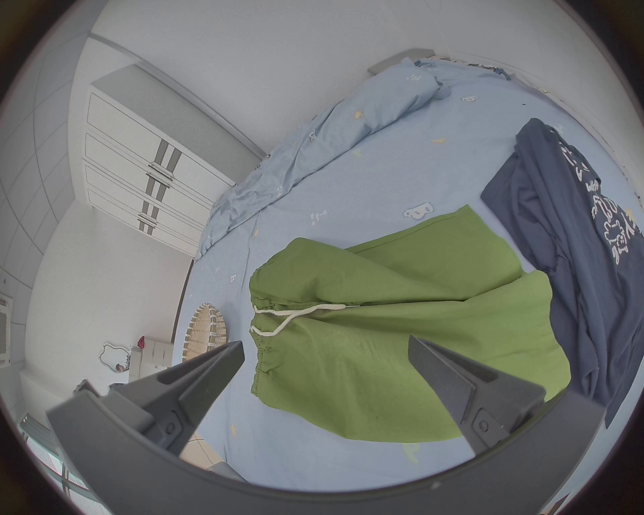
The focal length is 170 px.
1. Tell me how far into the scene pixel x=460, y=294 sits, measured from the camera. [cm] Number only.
16.7
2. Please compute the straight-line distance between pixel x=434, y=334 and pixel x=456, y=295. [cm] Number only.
5.3
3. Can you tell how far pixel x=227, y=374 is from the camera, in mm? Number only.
69
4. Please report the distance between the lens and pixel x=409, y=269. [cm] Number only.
22.2
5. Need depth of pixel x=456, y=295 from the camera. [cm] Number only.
17.0
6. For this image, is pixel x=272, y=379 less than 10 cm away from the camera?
no
